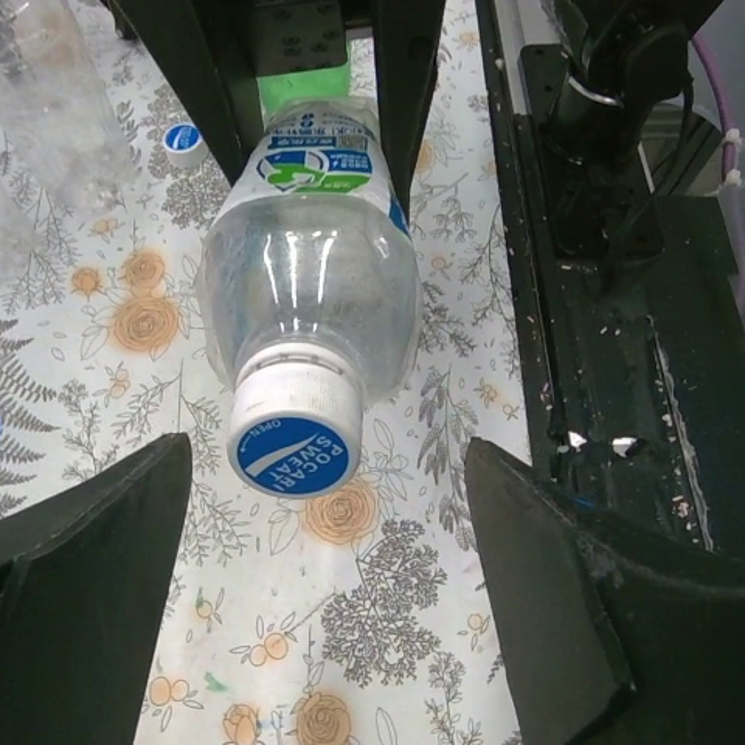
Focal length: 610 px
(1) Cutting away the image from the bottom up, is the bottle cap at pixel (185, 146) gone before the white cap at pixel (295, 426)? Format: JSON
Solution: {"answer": "no"}
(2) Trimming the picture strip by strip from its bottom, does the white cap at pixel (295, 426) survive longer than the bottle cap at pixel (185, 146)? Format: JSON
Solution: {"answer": "no"}
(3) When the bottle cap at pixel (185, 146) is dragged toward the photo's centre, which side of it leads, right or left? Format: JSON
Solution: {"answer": "right"}
